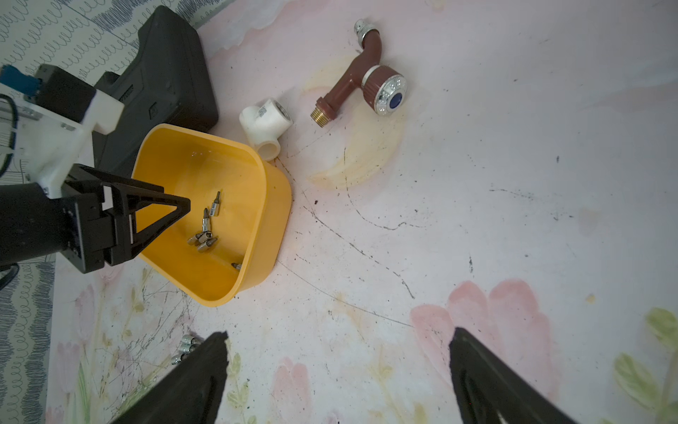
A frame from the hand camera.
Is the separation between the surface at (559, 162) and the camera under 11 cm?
No.
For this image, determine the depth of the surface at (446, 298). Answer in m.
~0.213 m.
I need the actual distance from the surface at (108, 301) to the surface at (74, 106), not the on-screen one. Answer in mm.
~418 mm.
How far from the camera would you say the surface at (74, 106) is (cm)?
~18.7 cm.
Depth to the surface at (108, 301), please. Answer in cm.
~44.6 cm.
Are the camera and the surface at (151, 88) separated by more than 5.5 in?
Yes.
